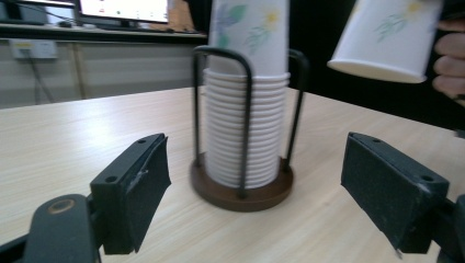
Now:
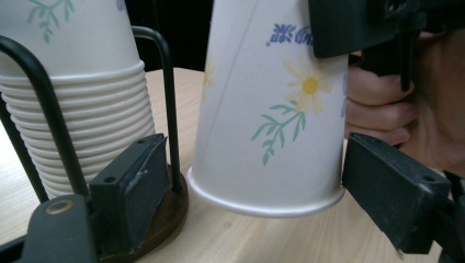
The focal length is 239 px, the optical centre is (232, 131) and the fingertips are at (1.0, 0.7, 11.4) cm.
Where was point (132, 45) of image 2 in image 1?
[286, 61]
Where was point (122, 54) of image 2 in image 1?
[281, 66]
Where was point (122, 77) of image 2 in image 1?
[276, 81]
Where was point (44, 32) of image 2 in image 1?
[251, 50]
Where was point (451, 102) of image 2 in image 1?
out of view
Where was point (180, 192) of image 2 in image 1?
[289, 173]
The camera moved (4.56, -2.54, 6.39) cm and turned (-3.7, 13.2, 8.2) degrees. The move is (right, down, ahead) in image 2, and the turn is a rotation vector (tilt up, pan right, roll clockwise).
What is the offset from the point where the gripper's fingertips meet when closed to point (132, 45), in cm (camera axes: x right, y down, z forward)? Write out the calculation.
Same point in image 1: (286, 61)
Lens distortion: small
Without the rotation = (286, 61) rotated by (3.7, -13.2, -8.2) degrees = (219, 42)
Parallax in x = 219 - 132 = 87 px
Pixels from centre = 219 - 232 = -13 px
Depth = (focal length * move right - pixels from centre * move ahead) / parallax = (239 * 4.56 - (-13) * 6.39) / 87 = (1089.84 - (-83.07)) / 87 = 1172.91 / 87 = 13.5 cm
Right of the camera = (x - centre x) * depth / focal length = (132 - 232) * 13.5 / 239 = -5.6 cm
Down from the camera = (y - centre y) * depth / focal length = (45 - 131) * 13.5 / 239 = -4.9 cm
Offset = (right, down, depth) - fingertips = (-5.6, -4.9, 13.5) - (1.0, 0.7, 11.4) = (-6.6, -5.6, 2.1) cm
Would the fingertips close on that exact spot? no
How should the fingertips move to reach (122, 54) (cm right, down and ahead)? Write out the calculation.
Same point in image 1: (281, 66)
Lens distortion: small
Without the rotation = (281, 66) rotated by (3.7, -13.2, -8.2) degrees = (215, 48)
Parallax in x = 215 - 122 = 93 px
Pixels from centre = 215 - 232 = -17 px
Depth = (focal length * move right - pixels from centre * move ahead) / parallax = (239 * 4.56 - (-17) * 6.39) / 93 = (1089.84 - (-108.63)) / 93 = 1198.47 / 93 = 12.9 cm
Right of the camera = (x - centre x) * depth / focal length = (122 - 232) * 12.9 / 239 = -5.9 cm
Down from the camera = (y - centre y) * depth / focal length = (54 - 131) * 12.9 / 239 = -4.2 cm
Offset = (right, down, depth) - fingertips = (-5.9, -4.2, 12.9) - (1.0, 0.7, 11.4) = (-6.9, -4.9, 1.5) cm
Would the fingertips close on that exact spot? no
